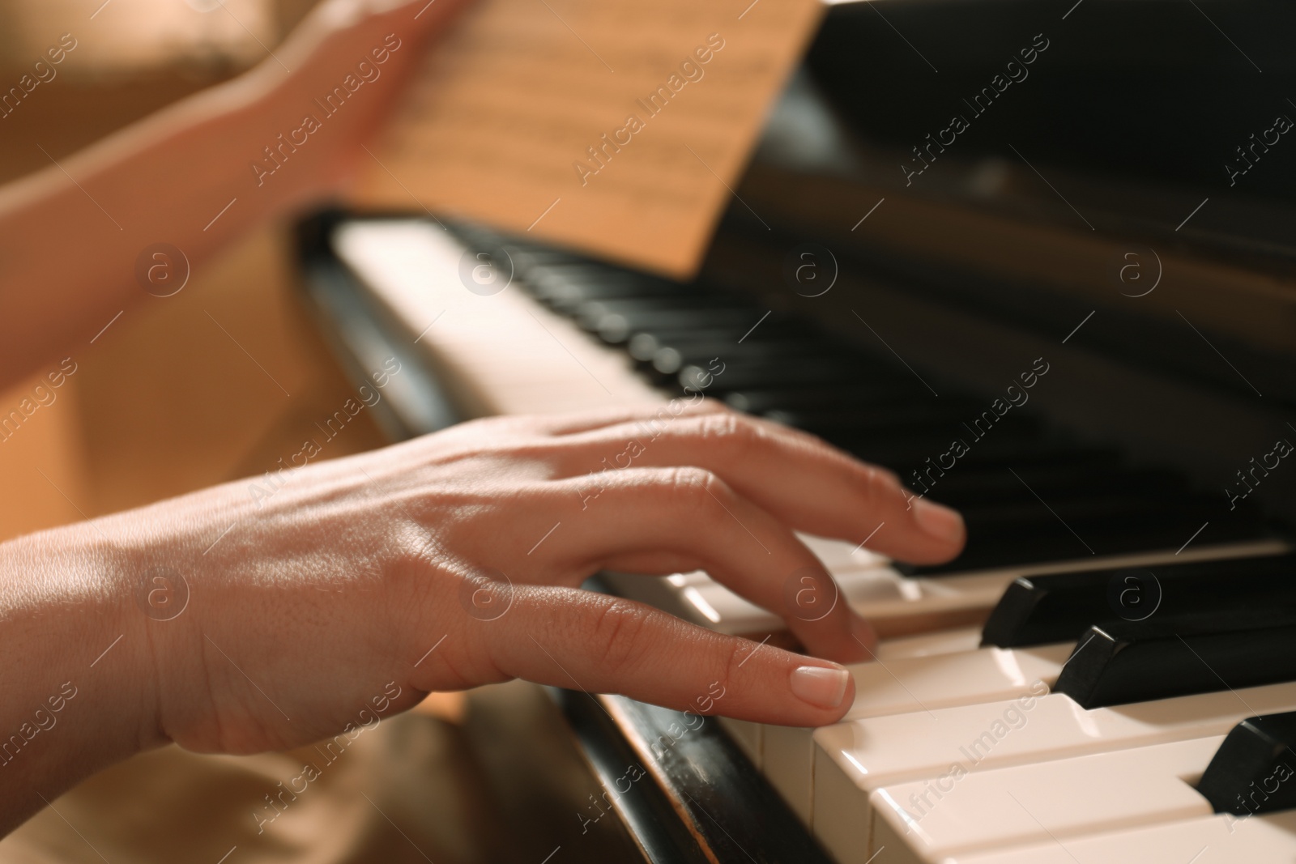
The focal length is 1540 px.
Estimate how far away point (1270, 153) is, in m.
0.389
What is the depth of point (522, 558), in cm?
33.1
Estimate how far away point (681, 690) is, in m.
0.307
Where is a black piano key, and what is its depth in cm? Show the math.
Location: (1086, 543)
Endpoints: (900, 563), (1260, 525)
Apparent span = √((1260 − 900)² + (563 − 525)²) = 362 px
True span ≈ 8.5 cm
Depth = focal length × true span / apparent span = 1540 × 8.5 / 362 = 36.2 cm
